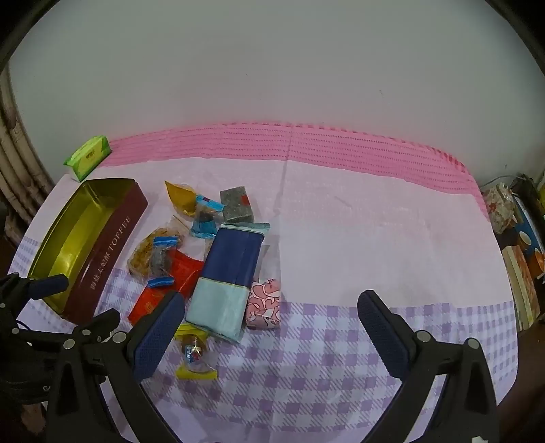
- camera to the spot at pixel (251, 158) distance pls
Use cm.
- 35.6 centimeters
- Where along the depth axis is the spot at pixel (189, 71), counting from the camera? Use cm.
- 33.6 centimeters
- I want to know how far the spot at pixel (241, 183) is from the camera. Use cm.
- 31.6 centimeters
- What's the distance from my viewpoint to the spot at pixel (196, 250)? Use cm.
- 24.9 centimeters
